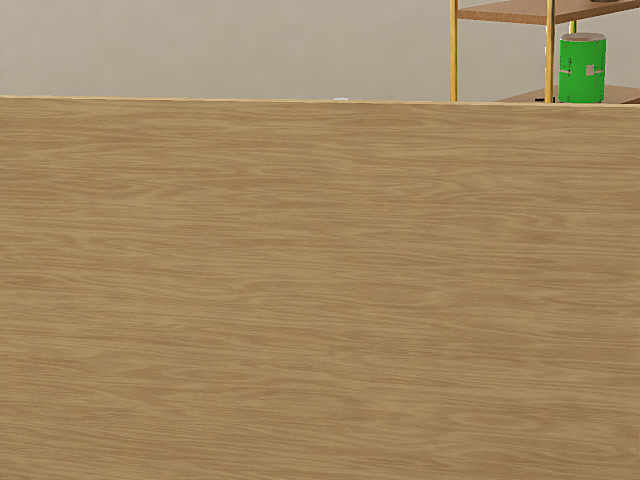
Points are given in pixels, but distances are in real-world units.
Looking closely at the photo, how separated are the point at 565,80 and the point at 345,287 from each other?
1.812ft

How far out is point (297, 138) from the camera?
158.5 cm

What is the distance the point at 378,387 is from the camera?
1.669 metres

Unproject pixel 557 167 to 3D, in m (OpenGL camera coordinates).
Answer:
(0.309, 0.094, -1.507)

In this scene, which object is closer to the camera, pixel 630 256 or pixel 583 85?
pixel 630 256

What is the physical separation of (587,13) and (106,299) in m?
0.853

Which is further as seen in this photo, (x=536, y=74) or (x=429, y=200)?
(x=536, y=74)

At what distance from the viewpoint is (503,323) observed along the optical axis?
1591mm

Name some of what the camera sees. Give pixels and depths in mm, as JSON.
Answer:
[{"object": "can", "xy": [582, 68], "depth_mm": 1868}]

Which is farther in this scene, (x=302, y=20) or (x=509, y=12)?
(x=302, y=20)

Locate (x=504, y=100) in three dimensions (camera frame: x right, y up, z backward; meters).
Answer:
(0.312, 0.236, -1.957)

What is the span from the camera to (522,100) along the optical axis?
1.952 meters

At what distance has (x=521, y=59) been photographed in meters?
4.952

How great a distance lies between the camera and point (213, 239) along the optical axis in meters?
1.664

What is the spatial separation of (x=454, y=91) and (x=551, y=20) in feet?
0.719

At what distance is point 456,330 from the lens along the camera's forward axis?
1612mm

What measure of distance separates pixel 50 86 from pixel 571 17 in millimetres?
5045

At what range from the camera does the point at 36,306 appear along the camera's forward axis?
1.775m
